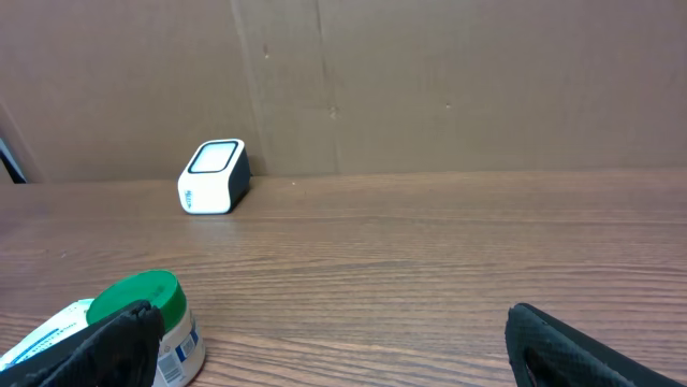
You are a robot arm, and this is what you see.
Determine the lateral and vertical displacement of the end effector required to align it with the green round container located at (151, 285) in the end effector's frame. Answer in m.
0.152 metres left, 0.112 metres down
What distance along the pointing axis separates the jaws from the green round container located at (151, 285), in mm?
148 millimetres
